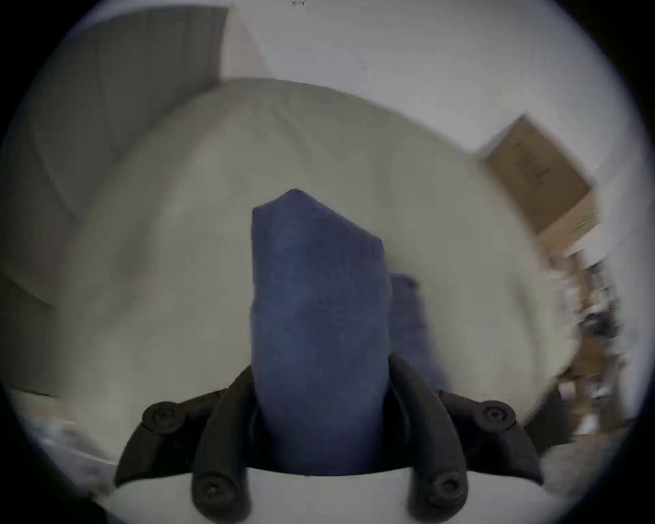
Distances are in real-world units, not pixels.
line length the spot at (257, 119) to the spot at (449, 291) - 0.503 m
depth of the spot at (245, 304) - 0.176 m
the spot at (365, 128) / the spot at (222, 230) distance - 0.474 m
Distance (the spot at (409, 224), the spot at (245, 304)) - 0.261 m
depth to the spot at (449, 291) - 0.250 m
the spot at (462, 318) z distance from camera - 0.234 m
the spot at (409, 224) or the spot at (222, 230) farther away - the spot at (409, 224)
